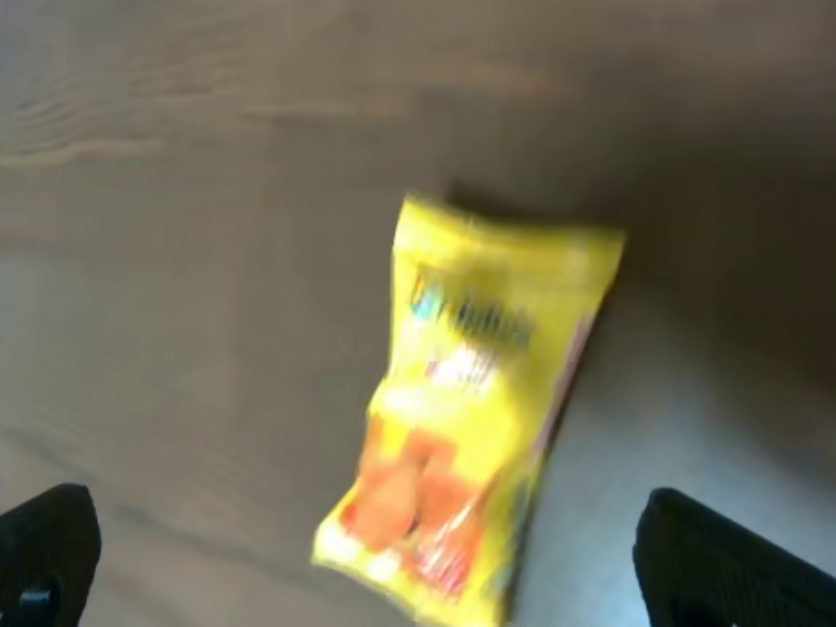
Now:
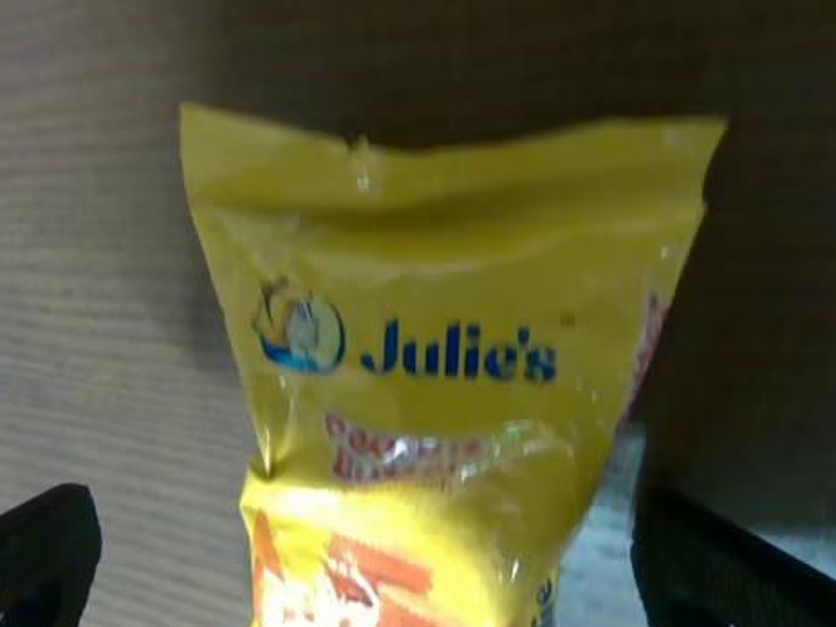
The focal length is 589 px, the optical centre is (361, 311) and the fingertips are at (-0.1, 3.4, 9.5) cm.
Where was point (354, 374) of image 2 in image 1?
[444, 322]
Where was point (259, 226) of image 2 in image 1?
[423, 247]
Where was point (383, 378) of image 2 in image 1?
[456, 326]
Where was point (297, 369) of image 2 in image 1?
[421, 317]
